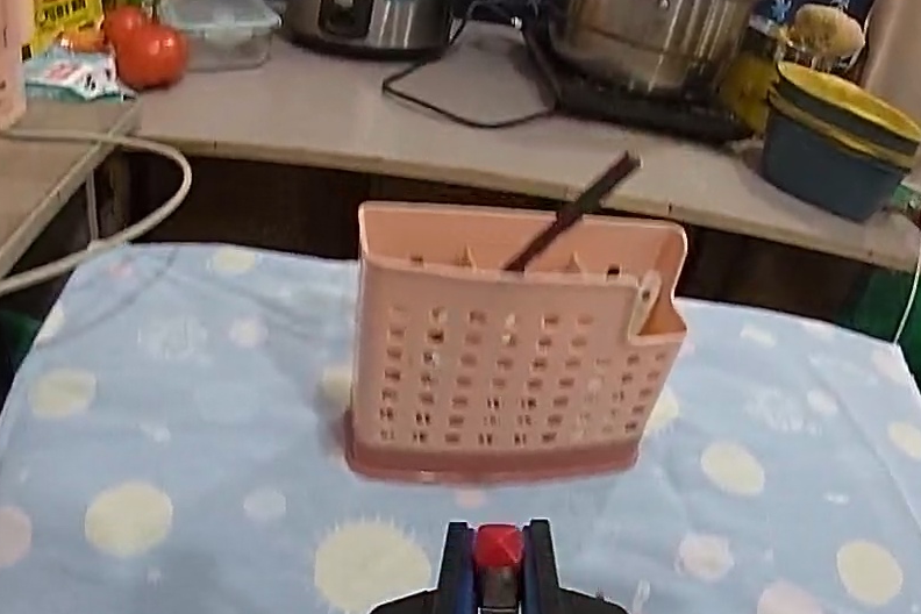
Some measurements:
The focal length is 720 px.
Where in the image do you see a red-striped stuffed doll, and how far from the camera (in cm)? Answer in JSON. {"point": null, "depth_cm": null}
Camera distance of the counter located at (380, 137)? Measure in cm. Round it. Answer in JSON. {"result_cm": 72}
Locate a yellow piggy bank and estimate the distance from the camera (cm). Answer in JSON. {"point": null, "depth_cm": null}
